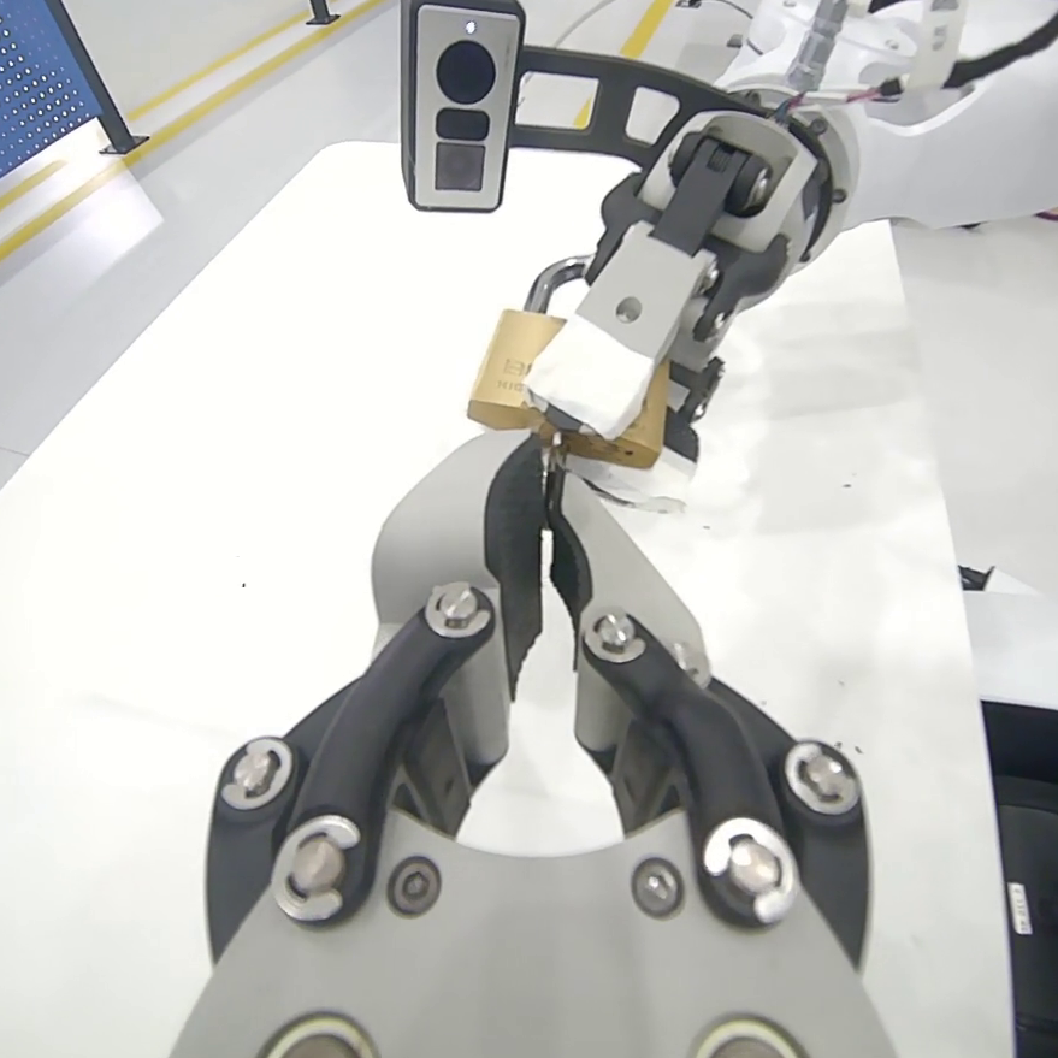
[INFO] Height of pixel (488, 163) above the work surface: 0.19 m
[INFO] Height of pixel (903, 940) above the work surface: 0.00 m
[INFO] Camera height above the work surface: 0.29 m
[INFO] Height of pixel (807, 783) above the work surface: 0.21 m
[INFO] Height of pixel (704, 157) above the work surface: 0.22 m
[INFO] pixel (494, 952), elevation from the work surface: 0.22 m
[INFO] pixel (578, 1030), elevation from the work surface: 0.22 m
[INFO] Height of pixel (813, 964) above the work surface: 0.22 m
